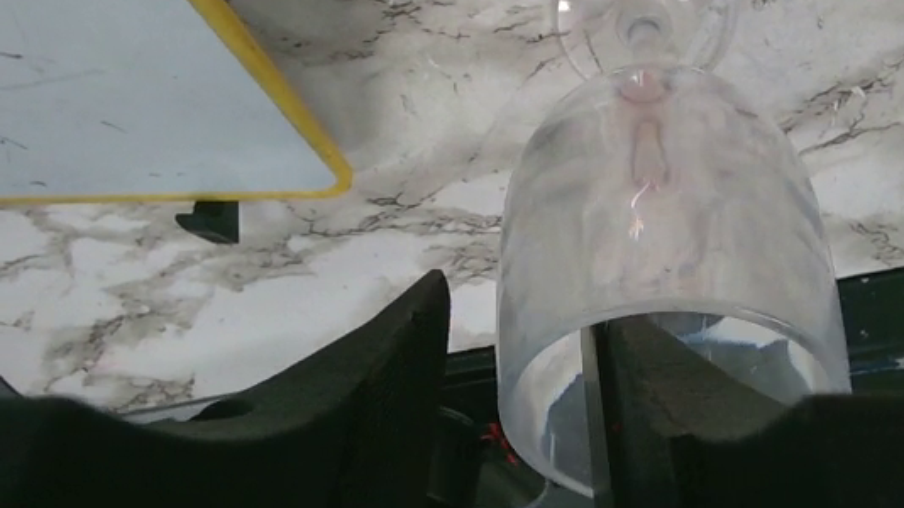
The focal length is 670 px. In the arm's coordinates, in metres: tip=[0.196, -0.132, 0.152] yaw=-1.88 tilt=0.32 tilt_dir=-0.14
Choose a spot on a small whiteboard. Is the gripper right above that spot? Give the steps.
Small whiteboard: at (141, 93)
Going straight down, the gripper lands at: (546, 64)
Error right in the image ≈ -0.123 m
Error up in the image ≈ 0.015 m, after correcting for the viewing angle (in raw pixels, the point is below the landing spot)
Image right, in the arm's axes = (cos(yaw), sin(yaw)) = (cos(-1.88), sin(-1.88)) = (-0.304, -0.953)
Image up, in the arm's axes = (-sin(yaw), cos(yaw)) = (0.953, -0.304)
Move = error right * image right + error up * image up = -0.123 * (-0.304, -0.953) + 0.015 * (0.953, -0.304) = (0.052, 0.113) m
New position = tip + move = (0.196, -0.132) + (0.052, 0.113) = (0.248, -0.019) m
Length of the move = sqrt(0.052^2 + 0.113^2) = 0.124 m
Lined up (within 0.02 m)? 0.124 >= 0.02, so no
